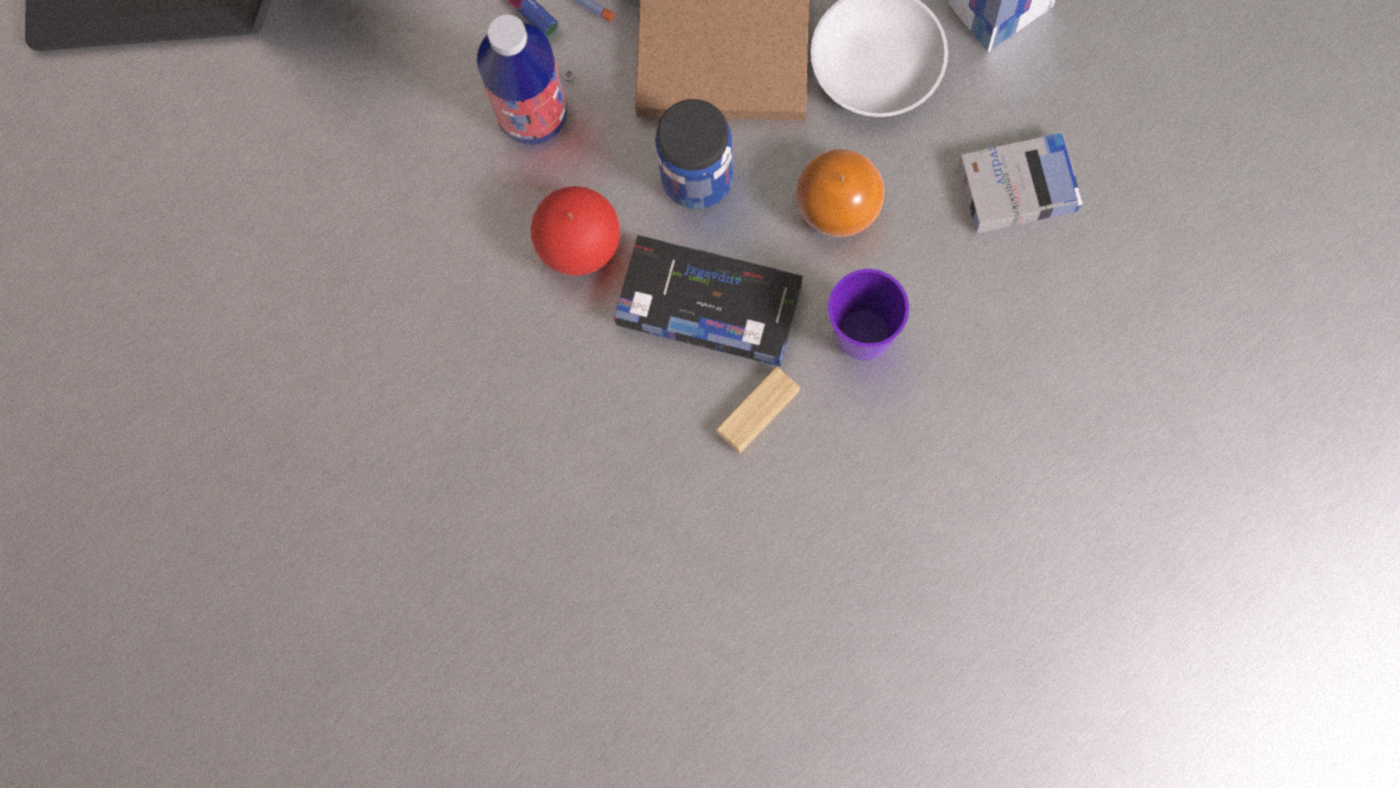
the bowl seen at (879, 55) depth estimate = 1.81 m
d(the block seen at (758, 409), point (1194, 227)) = 0.42 m
the box seen at (1019, 182) distance from viewpoint = 1.76 m
point (782, 400) camera range = 1.73 m
point (1124, 146) observed depth = 1.79 m
depth at the block seen at (758, 409) = 1.73 m
